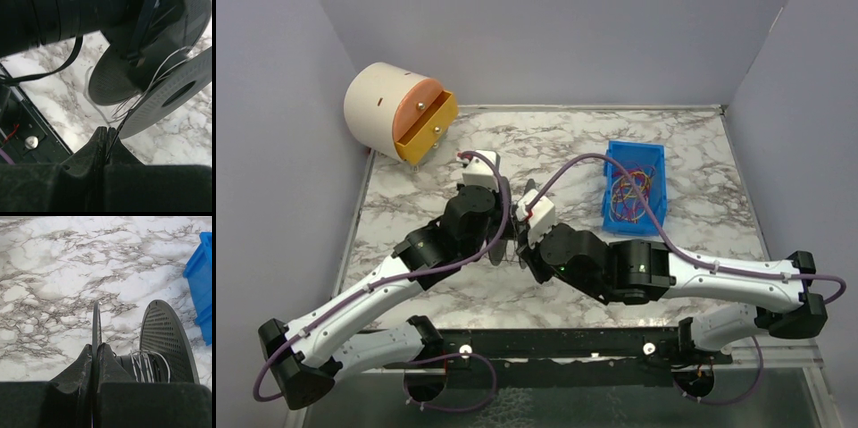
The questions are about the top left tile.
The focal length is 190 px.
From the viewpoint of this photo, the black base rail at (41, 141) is 43.7 cm away.
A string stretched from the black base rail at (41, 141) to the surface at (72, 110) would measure 9.8 cm.
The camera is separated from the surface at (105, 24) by 12.1 cm.
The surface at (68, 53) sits 49.0 cm from the camera.
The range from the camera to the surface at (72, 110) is 45.2 cm.
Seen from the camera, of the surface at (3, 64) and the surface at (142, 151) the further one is the surface at (3, 64).
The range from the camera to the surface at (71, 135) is 43.7 cm.
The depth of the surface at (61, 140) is 43.8 cm.
